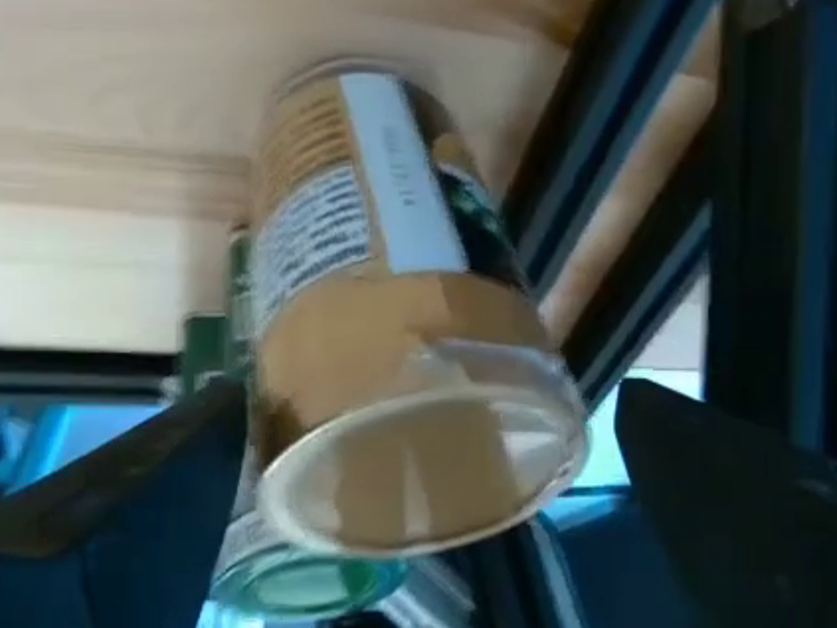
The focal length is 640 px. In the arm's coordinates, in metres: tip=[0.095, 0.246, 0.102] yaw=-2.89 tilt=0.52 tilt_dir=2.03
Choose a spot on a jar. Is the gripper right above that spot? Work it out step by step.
Jar: at (394, 315)
Going straight down, the gripper lands at: (443, 398)
Offset right in the image ≈ -0.008 m
Offset up in the image ≈ 0.010 m
Image right, in the arm's axes = (cos(yaw), sin(yaw)) = (cos(-2.89), sin(-2.89)) = (-0.969, -0.249)
Image up, in the arm's axes = (-sin(yaw), cos(yaw)) = (0.249, -0.969)
Move = offset right * image right + offset up * image up = -0.008 * (-0.969, -0.249) + 0.010 * (0.249, -0.969) = (0.010, -0.008) m
Target = tip + move = (0.095, 0.246) + (0.010, -0.008) = (0.105, 0.238) m
Distance to move = sqrt(0.010^2 + (-0.008)^2) = 0.013 m
Lined up (within 0.02 m)? 0.013 < 0.02, so yes
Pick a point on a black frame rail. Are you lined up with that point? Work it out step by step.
Black frame rail: at (780, 175)
Going straight down, the gripper lands at: (443, 398)
Offset right in the image ≈ 0.063 m
Offset up in the image ≈ 0.023 m
Image right, in the arm's axes = (cos(yaw), sin(yaw)) = (cos(-2.89), sin(-2.89)) = (-0.969, -0.249)
Image up, in the arm's axes = (-sin(yaw), cos(yaw)) = (0.249, -0.969)
Move = offset right * image right + offset up * image up = 0.063 * (-0.969, -0.249) + 0.023 * (0.249, -0.969) = (-0.055, -0.038) m
Target = tip + move = (0.095, 0.246) + (-0.055, -0.038) = (0.040, 0.208) m
Distance to move = sqrt((-0.055)^2 + (-0.038)^2) = 0.067 m
Lined up (within 0.02 m)? 0.067 >= 0.02, so no
